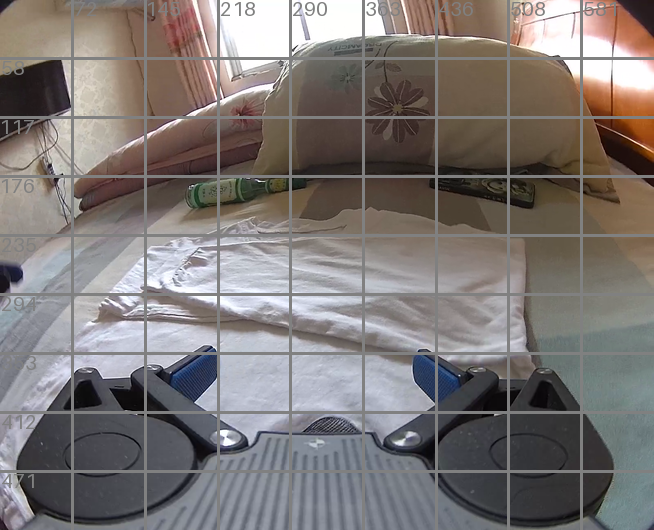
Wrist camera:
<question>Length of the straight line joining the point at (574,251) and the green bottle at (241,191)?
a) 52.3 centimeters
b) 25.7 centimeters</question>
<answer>a</answer>
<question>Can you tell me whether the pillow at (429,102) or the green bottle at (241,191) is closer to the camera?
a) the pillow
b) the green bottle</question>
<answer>a</answer>
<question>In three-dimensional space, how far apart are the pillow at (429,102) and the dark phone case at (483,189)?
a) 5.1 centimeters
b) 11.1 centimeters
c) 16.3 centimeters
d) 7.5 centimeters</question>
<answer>c</answer>
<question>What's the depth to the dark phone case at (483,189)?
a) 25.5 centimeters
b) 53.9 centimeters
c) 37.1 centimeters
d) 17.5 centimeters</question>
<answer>c</answer>
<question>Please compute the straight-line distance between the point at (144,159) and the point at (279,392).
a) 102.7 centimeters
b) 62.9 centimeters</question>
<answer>a</answer>
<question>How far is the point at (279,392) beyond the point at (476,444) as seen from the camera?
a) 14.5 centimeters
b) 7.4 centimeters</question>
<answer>a</answer>
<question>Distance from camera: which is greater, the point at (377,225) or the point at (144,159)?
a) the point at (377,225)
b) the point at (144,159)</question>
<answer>b</answer>
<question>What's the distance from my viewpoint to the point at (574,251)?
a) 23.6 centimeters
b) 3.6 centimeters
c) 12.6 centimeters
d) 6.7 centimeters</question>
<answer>a</answer>
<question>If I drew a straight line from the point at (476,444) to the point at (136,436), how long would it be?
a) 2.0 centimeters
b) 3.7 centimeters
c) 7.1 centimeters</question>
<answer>c</answer>
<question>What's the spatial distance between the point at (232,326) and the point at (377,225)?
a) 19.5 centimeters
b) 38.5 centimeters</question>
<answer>a</answer>
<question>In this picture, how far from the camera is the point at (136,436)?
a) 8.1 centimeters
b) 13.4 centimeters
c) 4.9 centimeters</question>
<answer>c</answer>
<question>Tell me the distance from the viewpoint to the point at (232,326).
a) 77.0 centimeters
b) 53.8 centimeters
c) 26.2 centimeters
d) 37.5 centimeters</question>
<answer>c</answer>
